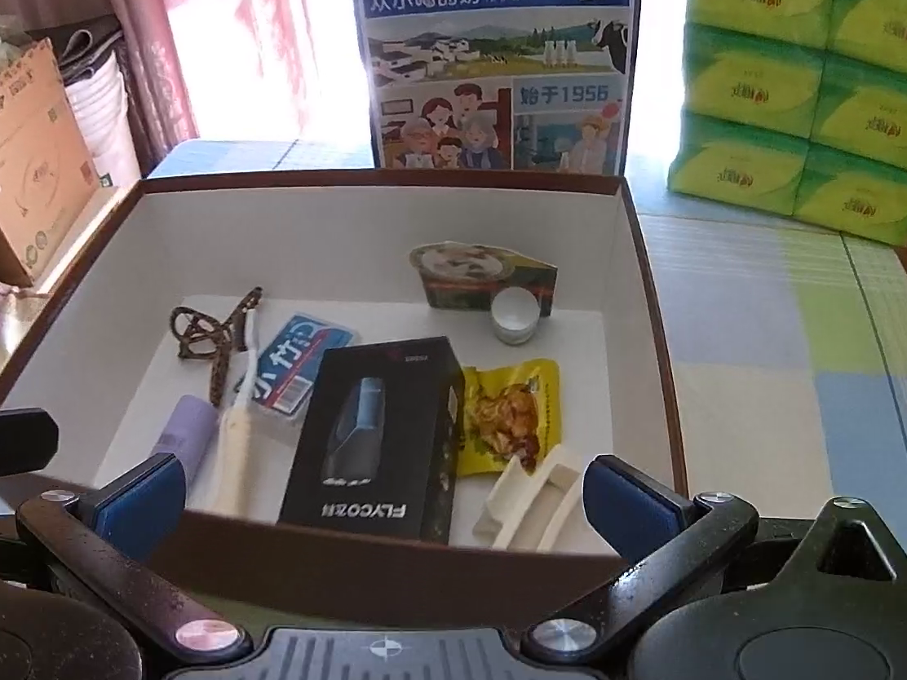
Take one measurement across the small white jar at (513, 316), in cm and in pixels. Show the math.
Actual size ≈ 3.4 cm
Endpoints: (489, 316), (540, 316)
Apparent size = 540 − 489 = 51 px
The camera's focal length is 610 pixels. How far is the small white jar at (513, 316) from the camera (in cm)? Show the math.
Depth = focal length × actual size ÷ apparent size = 610 × 3.4 ÷ 51 = 40.7 cm
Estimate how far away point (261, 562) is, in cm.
24.2
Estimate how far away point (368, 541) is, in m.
0.204
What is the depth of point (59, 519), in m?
0.078
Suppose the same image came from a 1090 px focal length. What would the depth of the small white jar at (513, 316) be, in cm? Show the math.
Depth = focal length × actual size ÷ apparent size = 1090 × 3.4 ÷ 51 = 72.7 cm
